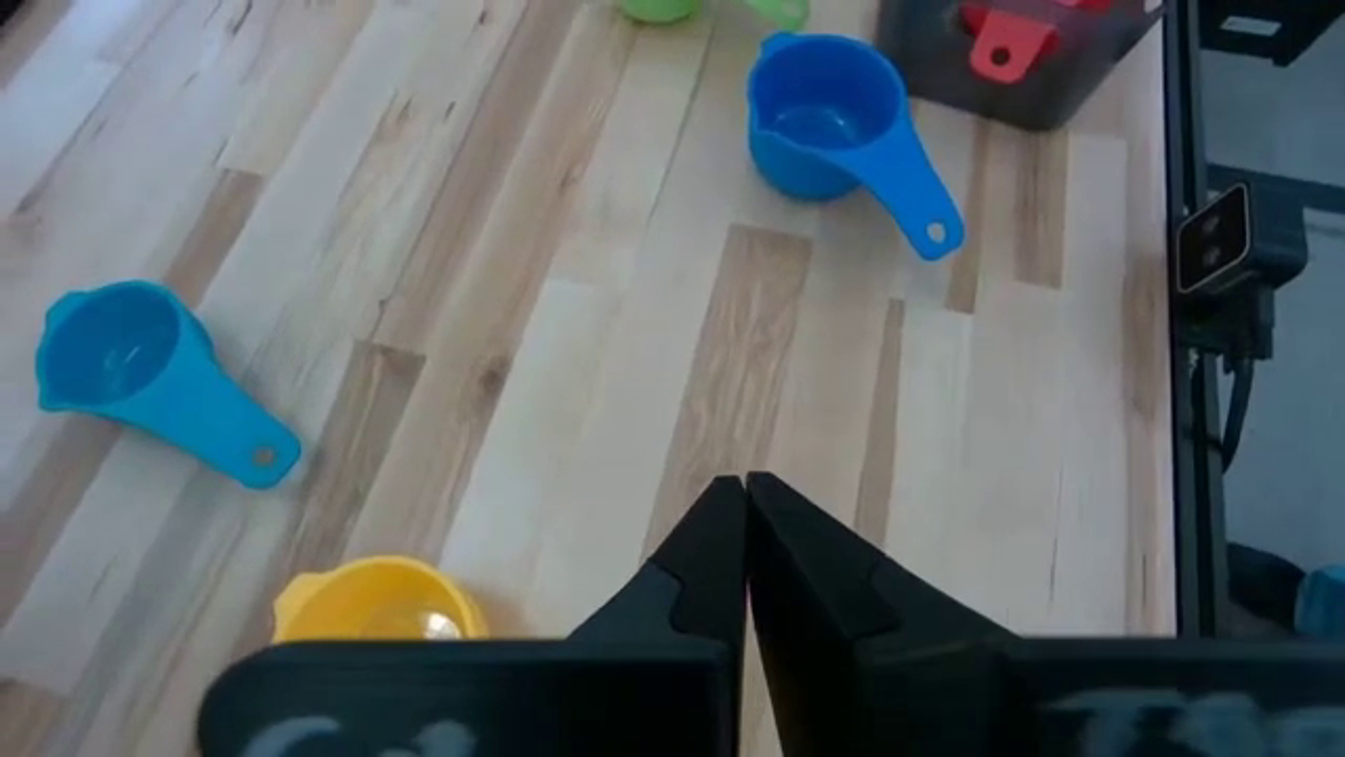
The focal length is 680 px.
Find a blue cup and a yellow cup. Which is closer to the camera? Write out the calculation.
Blue cup: pixel (129, 369), depth ≈ 33.9 cm
Yellow cup: pixel (385, 598), depth ≈ 28.4 cm
Compare the depths: 28.4 < 33.9
Closer: yellow cup
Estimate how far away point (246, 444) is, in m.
0.303
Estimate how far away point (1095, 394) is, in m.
0.331
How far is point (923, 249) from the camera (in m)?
0.326
